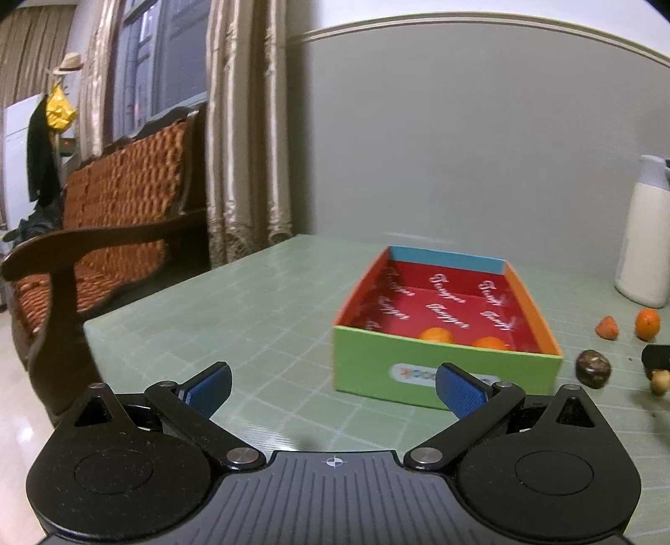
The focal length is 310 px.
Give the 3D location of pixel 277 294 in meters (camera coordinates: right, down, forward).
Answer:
(-0.076, 0.006, 0.410)

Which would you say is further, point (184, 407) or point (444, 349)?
point (444, 349)

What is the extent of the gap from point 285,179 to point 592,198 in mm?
700

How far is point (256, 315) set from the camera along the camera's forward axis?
352 mm

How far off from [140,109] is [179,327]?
1.78 meters

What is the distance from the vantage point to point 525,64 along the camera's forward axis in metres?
0.43

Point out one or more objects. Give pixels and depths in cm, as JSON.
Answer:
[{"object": "wooden bench", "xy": [105, 235], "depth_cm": 52.2}, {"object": "box", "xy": [408, 353], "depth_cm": 20.0}]

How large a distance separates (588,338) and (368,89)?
2.155 feet

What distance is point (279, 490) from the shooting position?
0.164 feet

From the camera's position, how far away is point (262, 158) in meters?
0.71

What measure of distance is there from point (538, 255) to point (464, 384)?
59.0cm

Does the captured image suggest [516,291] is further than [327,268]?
No

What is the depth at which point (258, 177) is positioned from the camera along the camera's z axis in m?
0.72

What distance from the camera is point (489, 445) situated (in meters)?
0.06

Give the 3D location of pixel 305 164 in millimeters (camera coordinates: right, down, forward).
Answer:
(-73, -318, 754)

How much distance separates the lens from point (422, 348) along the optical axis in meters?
0.20

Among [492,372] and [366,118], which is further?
[366,118]

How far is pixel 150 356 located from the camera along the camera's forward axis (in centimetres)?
26.2
